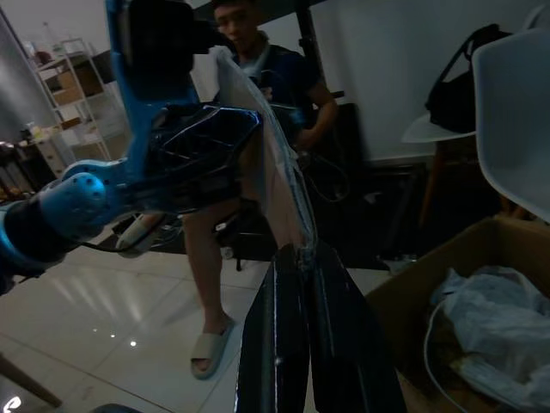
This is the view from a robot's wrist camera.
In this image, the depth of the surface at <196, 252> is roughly 1168 millimetres.
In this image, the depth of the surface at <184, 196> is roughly 225 millimetres.
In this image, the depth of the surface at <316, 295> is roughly 77 millimetres.
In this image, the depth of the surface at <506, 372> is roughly 448 millimetres.
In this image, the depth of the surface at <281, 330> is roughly 68 millimetres.
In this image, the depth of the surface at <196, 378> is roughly 1127 millimetres.
